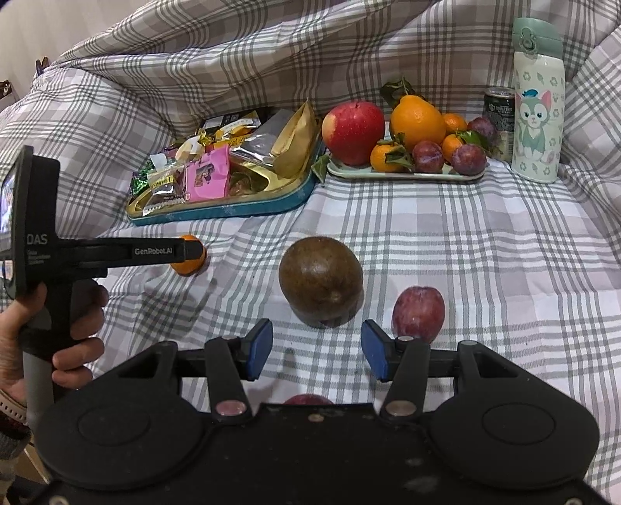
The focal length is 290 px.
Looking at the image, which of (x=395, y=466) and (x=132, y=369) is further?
(x=132, y=369)

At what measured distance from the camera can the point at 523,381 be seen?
0.186ft

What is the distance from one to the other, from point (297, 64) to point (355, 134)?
17.2 cm

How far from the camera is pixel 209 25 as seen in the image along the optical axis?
0.320 meters

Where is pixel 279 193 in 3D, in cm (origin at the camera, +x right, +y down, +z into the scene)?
(-4.2, -6.7, 30.8)

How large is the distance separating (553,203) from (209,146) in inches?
17.59

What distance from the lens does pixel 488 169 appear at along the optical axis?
0.293 meters

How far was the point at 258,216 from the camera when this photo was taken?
1.081ft

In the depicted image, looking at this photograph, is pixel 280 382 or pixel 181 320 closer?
pixel 280 382

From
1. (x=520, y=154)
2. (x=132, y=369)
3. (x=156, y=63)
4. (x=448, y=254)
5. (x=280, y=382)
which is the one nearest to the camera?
(x=132, y=369)

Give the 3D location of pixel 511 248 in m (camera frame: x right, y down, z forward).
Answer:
(0.174, -0.006, 0.220)

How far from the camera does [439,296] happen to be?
0.601 ft

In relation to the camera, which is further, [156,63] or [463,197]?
[156,63]

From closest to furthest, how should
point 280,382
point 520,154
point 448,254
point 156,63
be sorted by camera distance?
point 280,382
point 448,254
point 520,154
point 156,63

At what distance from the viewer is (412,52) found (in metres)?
0.284

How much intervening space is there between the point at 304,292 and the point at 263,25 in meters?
0.375

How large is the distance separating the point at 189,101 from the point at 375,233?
0.387 meters

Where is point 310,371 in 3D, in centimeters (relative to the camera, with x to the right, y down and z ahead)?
(-0.5, 8.4, 19.9)

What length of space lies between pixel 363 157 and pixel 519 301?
22.7 centimetres

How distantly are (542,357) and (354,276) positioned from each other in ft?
0.510

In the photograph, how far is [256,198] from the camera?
1.023 ft

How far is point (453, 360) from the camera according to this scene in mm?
86

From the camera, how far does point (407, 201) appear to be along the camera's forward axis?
289mm
